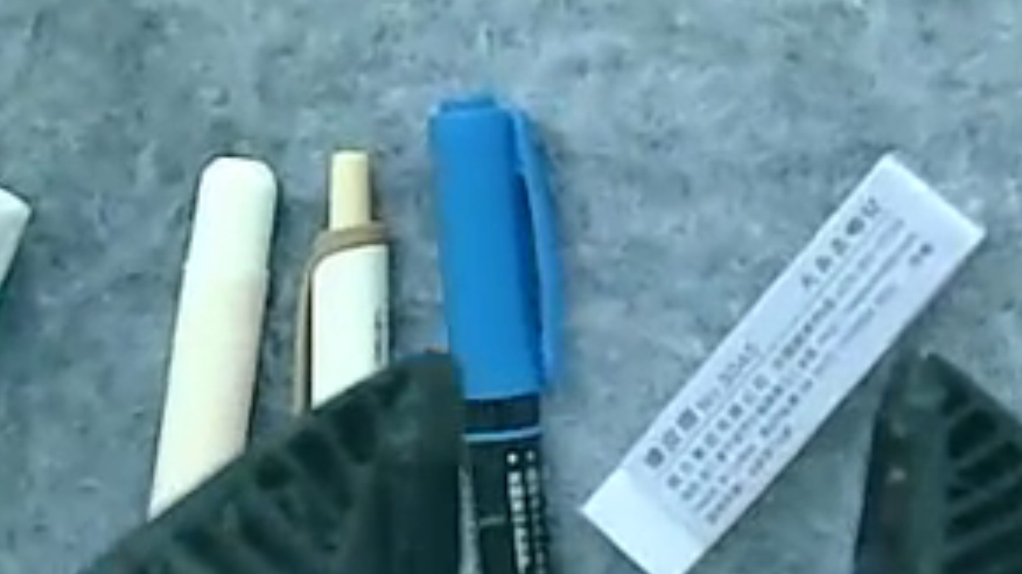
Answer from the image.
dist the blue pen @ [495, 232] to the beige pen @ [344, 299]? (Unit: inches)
0.9 in
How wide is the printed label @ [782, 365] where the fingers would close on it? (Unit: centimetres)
1.5 cm
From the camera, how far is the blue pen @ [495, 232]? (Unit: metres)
0.209 m
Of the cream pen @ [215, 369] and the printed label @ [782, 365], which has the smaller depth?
The printed label
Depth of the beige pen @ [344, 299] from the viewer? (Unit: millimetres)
216 mm
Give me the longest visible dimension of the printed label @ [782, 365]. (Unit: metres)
0.059 m
